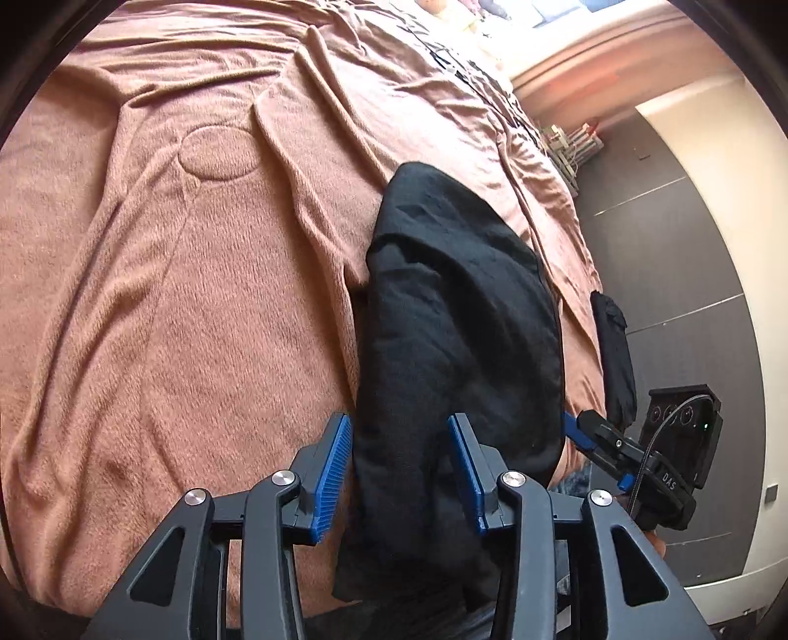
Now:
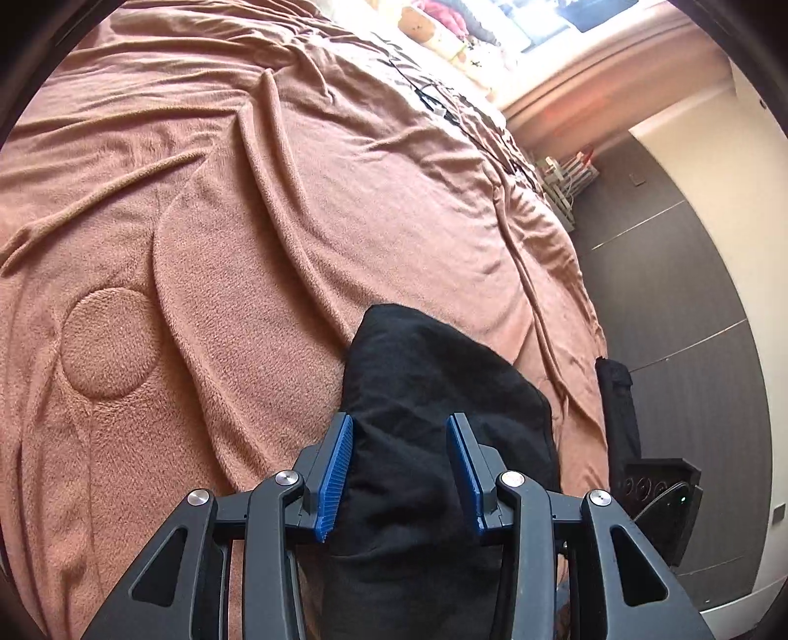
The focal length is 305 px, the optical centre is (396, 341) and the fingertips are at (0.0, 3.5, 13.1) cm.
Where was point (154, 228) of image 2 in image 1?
[252, 103]
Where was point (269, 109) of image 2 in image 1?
[319, 51]
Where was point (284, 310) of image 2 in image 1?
[345, 160]
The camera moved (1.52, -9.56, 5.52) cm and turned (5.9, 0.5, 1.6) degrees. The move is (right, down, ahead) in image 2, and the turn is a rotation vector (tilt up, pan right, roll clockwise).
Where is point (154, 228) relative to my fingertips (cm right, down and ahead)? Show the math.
In image 1: (252, 103)
Lens distortion: too large to triangulate
Depth by eye ≈ 11.2 cm
Right of the camera ≈ -12.6 cm
Down from the camera ≈ -5.9 cm
Offset = (right, down, depth) - fingertips = (-12.6, -5.9, 11.2) - (0.0, 3.5, 13.1) = (-12.6, -9.4, -1.9) cm
If I closed now, would that point be between the fingertips? no
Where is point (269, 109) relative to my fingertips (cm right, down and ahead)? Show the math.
In image 1: (319, 51)
Lens distortion: large, but it mostly cancels out here
Without the rotation = (319, 51) rotated by (-5.9, -0.5, -1.6) degrees = (316, 107)
Parallax in x = 316 - 269 = 47 px
Pixels from centre = 316 - 396 = -80 px
Depth = (focal length · move right - pixels from centre · move ahead) / parallax = (305 · 1.52 - (-80) · 5.52) / 47 = (463.6 - (-441.6)) / 47 = 905.2 / 47 = 19.3 cm
Right of the camera ≈ -11.3 cm
Down from the camera ≈ -20.6 cm
Offset = (right, down, depth) - fingertips = (-11.3, -20.6, 19.3) - (0.0, 3.5, 13.1) = (-11.3, -24.1, 6.2) cm
If I closed now, would that point be between the fingertips? no
